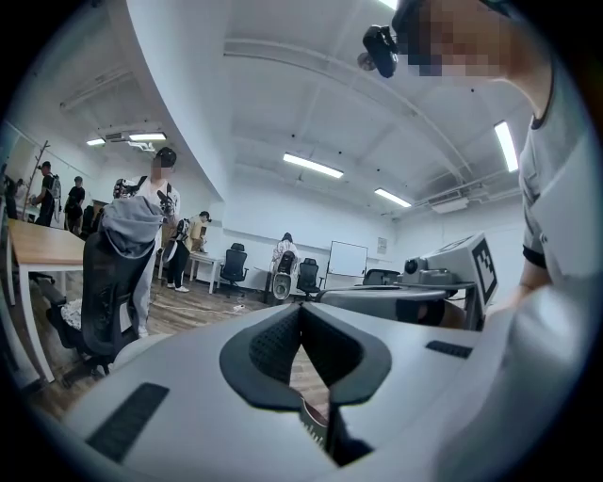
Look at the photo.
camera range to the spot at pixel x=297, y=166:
3.05 m
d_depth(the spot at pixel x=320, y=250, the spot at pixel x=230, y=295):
1.08 m
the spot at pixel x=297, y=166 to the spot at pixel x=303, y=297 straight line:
3.09 m
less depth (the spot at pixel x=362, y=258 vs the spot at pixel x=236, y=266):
The spot at pixel x=236, y=266
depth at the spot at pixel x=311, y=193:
3.62 m
